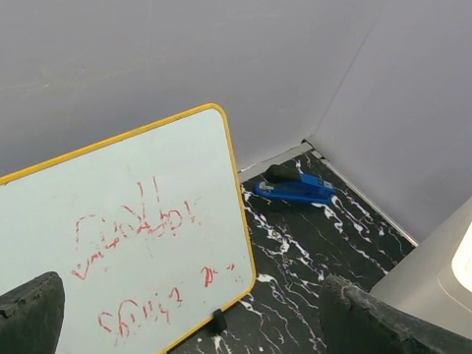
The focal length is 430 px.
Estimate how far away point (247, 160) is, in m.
0.83
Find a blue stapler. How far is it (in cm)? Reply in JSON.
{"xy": [286, 185], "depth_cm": 78.7}
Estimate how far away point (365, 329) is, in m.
0.11
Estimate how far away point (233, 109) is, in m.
0.67
